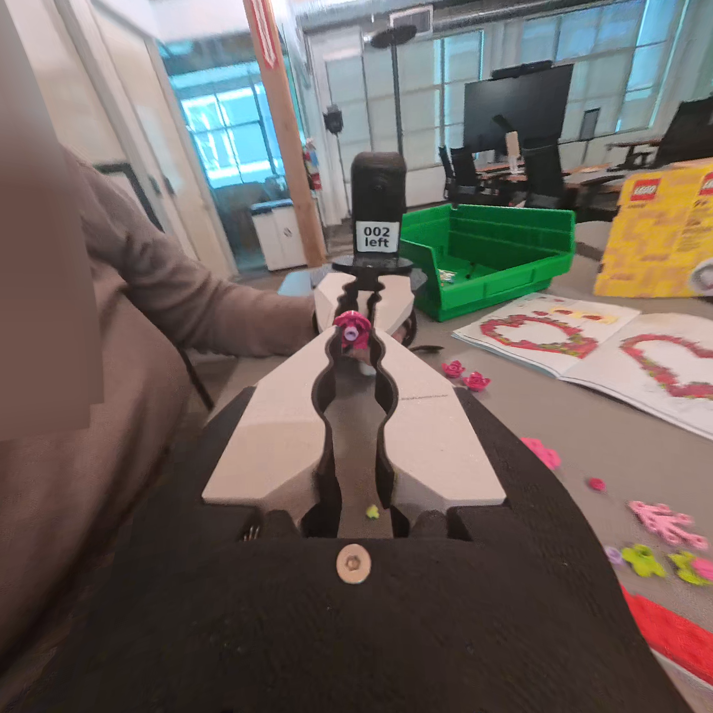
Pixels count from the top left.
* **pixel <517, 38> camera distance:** 16.0 ft
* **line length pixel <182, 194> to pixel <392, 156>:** 12.6 ft
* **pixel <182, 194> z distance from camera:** 10.4 ft
